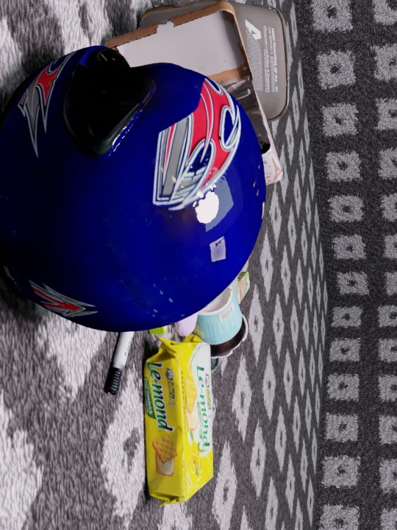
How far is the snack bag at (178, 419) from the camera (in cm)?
101.8
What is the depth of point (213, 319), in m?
1.06
